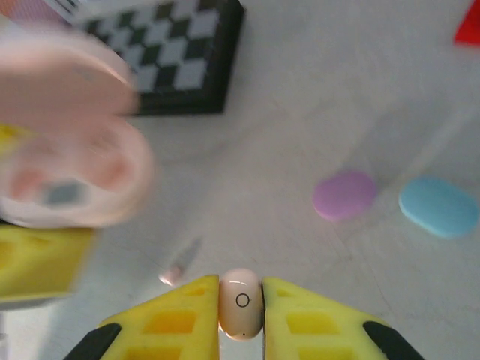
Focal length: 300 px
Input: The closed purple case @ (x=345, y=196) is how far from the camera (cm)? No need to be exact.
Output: Its depth is about 28 cm.
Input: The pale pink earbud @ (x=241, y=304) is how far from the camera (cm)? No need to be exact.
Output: Its depth is about 8 cm.
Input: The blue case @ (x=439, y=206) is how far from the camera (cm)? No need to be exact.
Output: Its depth is about 25 cm.
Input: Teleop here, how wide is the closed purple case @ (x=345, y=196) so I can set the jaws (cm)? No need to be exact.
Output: Around 4 cm across.
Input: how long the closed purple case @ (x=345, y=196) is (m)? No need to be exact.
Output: Around 0.06 m, longest side.
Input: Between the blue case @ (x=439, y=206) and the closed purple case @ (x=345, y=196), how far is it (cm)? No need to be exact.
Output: Just about 8 cm.
